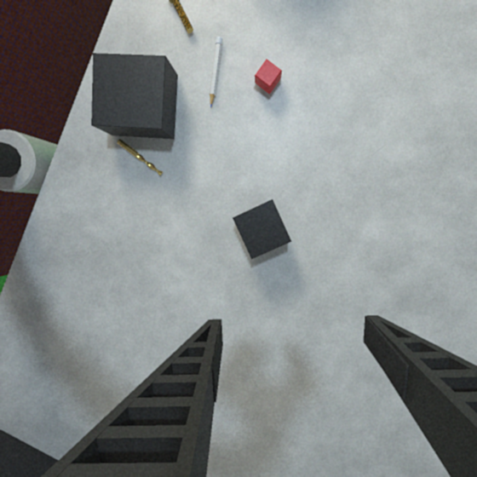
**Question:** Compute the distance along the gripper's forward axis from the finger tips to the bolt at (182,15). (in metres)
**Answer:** Approx. 0.342 metres.

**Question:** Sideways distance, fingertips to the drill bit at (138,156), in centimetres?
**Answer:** Left by 17.5 centimetres.

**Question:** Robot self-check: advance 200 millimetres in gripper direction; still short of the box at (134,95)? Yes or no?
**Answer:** Yes.

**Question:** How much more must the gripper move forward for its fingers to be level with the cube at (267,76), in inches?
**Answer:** Approx. 12.2 inches.

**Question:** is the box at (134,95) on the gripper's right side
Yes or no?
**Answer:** No.

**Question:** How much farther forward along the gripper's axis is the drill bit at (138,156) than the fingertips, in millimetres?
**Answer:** Approx. 329 millimetres.

